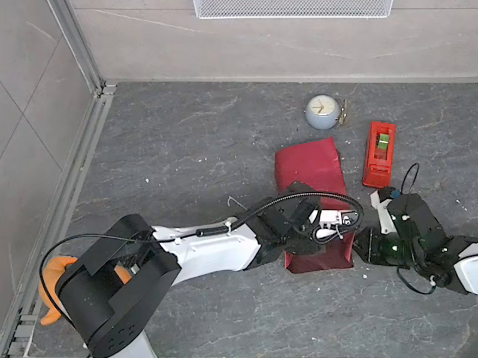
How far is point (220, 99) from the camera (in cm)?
119.0
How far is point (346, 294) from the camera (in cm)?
86.3
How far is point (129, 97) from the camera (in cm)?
119.4
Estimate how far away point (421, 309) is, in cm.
84.8
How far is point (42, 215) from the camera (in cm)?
102.2
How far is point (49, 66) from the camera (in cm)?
103.3
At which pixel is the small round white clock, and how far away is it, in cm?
(322, 111), 111.0 cm
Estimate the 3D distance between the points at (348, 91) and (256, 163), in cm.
34.1
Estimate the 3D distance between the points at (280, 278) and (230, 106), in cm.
48.5
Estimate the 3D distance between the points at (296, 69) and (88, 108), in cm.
60.1
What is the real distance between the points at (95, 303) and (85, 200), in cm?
59.5
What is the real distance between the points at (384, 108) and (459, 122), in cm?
19.6
